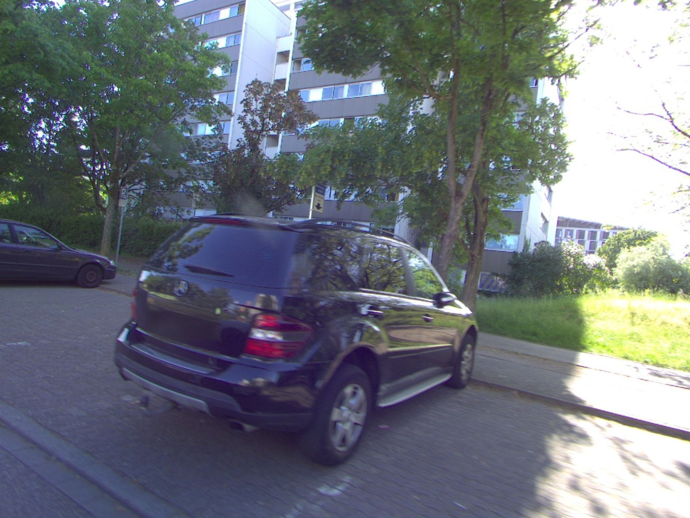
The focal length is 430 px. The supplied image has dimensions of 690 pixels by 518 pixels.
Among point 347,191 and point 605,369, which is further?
point 347,191

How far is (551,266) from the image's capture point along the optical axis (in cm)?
2925

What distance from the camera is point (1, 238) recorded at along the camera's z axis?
9227mm

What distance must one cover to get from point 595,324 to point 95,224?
2288 cm

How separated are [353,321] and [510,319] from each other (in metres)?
10.5

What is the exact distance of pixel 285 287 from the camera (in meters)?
2.62

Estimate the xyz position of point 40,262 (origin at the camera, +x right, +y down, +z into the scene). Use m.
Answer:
(-6.75, 0.08, 9.55)

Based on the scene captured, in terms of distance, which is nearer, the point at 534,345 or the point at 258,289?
the point at 258,289

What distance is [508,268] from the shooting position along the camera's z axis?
30948mm

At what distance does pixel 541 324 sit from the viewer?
12.2 meters

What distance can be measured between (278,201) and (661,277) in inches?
1743

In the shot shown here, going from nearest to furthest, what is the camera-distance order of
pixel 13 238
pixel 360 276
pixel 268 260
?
pixel 268 260 → pixel 360 276 → pixel 13 238

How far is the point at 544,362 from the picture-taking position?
26.2 feet

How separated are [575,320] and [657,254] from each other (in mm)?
43228

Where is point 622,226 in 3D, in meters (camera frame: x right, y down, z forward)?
(9.15, -1.03, 13.90)

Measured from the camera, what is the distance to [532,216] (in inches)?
1282

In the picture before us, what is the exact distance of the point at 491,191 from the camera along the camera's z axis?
13830 millimetres

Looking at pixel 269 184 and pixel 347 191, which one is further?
pixel 269 184

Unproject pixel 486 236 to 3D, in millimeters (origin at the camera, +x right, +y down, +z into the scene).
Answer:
(5120, -768, 15336)

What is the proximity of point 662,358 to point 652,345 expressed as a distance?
0.98 m

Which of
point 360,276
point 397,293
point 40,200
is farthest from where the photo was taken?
point 40,200

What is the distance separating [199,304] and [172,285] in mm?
349

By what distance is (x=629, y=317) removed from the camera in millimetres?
13442
